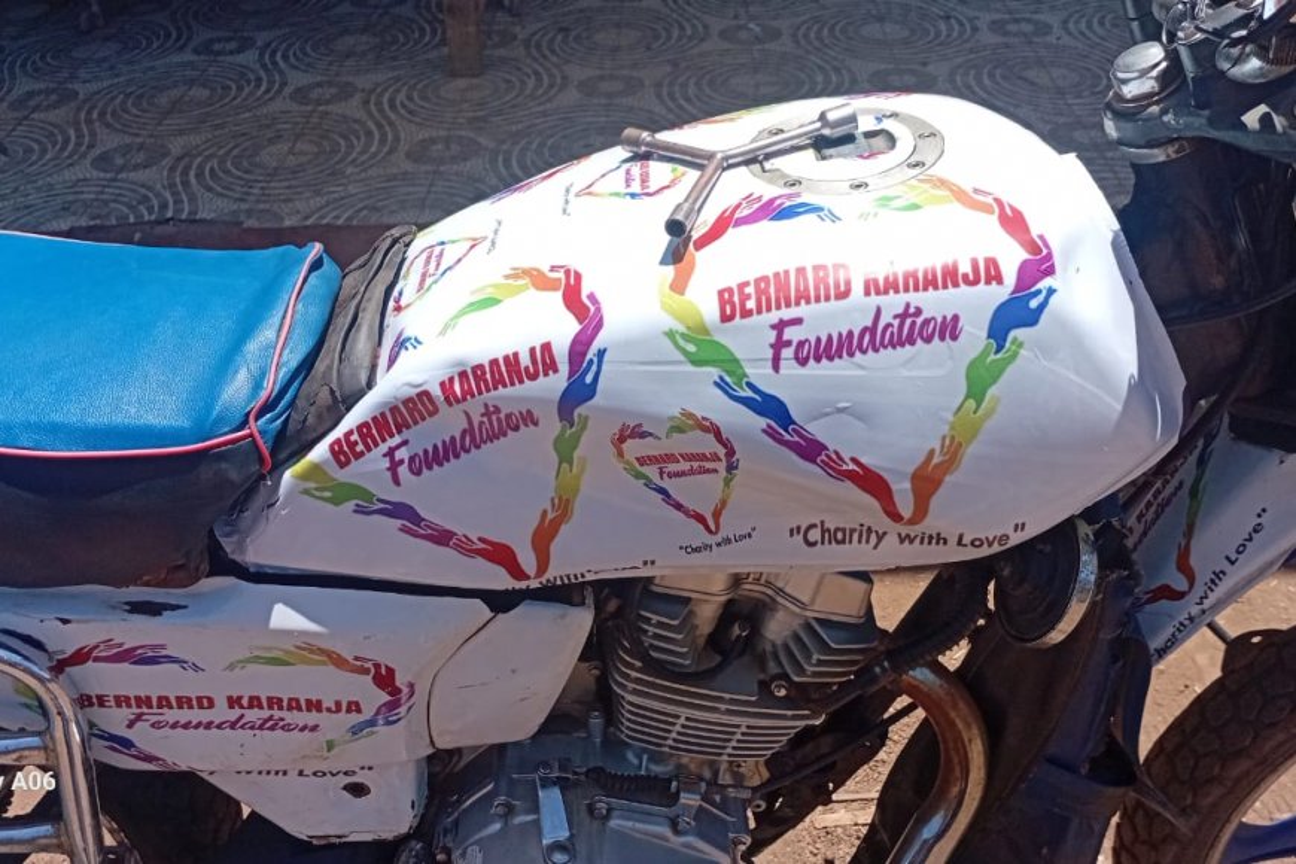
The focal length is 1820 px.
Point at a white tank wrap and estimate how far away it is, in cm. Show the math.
Pixel: (744, 370)
Edges: (245, 526), (1138, 295)
Size in the image = √((1138 − 245)² + (526 − 295)²) = 922 px
True size ≈ 56.0 cm
Depth = focal length × true size ÷ size in the image = 1820 × 56.0 ÷ 922 = 110.5 cm
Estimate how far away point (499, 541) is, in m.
1.12
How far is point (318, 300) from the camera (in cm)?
123.9
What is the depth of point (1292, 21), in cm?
108.0
